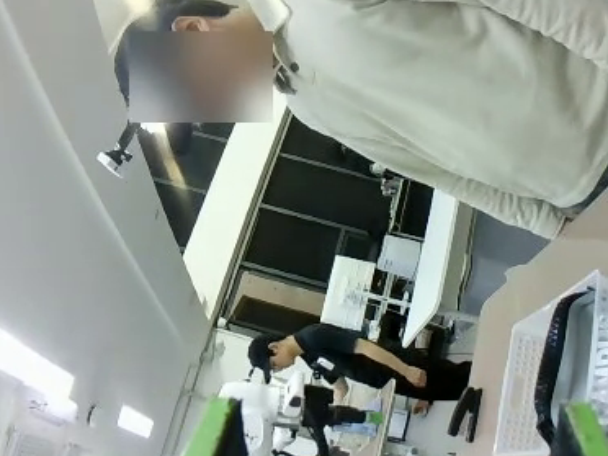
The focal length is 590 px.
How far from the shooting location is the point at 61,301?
2841 mm

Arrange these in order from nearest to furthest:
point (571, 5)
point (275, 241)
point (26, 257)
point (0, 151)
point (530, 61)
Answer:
point (571, 5)
point (530, 61)
point (0, 151)
point (26, 257)
point (275, 241)

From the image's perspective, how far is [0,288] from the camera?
2301 millimetres

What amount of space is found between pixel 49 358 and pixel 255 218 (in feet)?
10.832

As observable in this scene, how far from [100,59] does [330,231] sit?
3563 millimetres

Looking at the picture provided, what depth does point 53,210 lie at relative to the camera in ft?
8.582

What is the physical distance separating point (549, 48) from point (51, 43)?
6.959 ft

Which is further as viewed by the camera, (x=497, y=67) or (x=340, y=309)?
(x=340, y=309)

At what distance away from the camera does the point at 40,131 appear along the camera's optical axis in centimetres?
235.6

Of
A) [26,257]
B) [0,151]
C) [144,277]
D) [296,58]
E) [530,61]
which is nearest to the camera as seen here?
[530,61]

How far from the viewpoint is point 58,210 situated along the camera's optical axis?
8.691 feet

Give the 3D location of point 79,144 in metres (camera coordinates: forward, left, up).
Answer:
(2.702, 1.087, 0.396)

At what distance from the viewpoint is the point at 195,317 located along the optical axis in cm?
519.5

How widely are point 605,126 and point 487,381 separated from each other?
0.598 m

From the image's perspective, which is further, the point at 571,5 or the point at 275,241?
the point at 275,241

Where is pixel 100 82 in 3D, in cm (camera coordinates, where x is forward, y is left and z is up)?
(274.6, 101.0, 70.8)

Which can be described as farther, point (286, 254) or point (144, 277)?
point (286, 254)

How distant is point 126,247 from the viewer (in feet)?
11.530

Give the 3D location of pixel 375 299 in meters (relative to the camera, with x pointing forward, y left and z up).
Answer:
(5.162, -0.621, -0.634)

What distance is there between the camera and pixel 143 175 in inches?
139.17

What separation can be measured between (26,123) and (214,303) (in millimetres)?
3501

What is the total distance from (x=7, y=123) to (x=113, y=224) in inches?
48.14

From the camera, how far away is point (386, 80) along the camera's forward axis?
85.1cm
